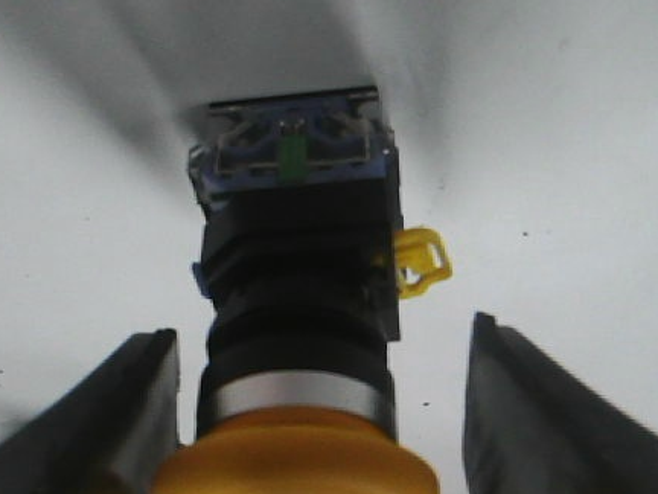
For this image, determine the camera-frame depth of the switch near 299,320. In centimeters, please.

The switch near 299,320 is at a depth of 10.6 centimeters.

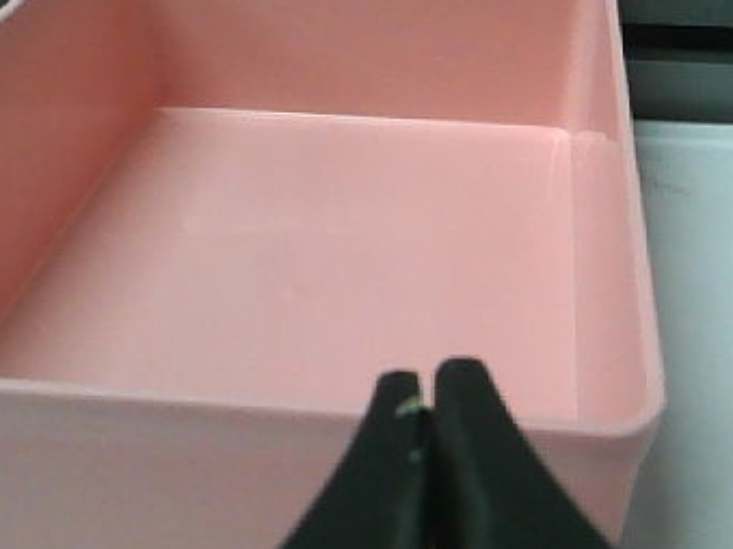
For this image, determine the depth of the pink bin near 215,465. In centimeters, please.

The pink bin near 215,465 is at a depth of 25.4 centimeters.

